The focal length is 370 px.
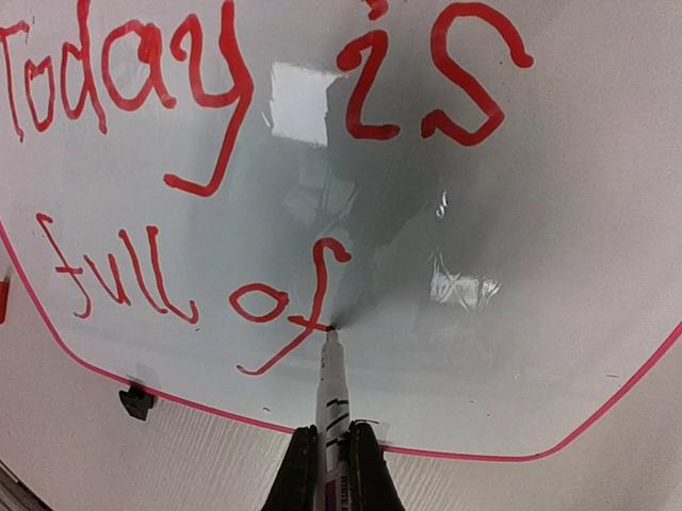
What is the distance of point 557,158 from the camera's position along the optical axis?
0.09 metres

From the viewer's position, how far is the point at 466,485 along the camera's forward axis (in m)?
0.21

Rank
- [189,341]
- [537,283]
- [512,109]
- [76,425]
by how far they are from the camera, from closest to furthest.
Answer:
1. [512,109]
2. [537,283]
3. [189,341]
4. [76,425]

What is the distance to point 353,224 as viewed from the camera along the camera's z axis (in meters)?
0.11

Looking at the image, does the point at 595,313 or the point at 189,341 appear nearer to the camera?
the point at 595,313

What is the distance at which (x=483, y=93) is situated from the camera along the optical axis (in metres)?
0.08

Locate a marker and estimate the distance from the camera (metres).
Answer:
(330,378), 0.112 metres

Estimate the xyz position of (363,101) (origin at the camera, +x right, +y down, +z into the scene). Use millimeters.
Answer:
(8, -40, 88)

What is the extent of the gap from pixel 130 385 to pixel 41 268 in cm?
10.4

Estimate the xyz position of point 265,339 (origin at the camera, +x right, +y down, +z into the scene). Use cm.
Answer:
(-3.0, 3.6, 15.5)

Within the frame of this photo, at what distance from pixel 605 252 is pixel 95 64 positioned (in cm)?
17.9

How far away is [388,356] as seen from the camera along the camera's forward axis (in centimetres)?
14.8

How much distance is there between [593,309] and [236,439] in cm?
22.9

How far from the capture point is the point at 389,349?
146 millimetres

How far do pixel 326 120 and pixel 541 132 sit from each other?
5.8cm

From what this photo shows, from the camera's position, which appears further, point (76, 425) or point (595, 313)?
point (76, 425)

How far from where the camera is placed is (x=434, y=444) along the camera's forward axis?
0.20 m

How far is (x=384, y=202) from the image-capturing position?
106mm
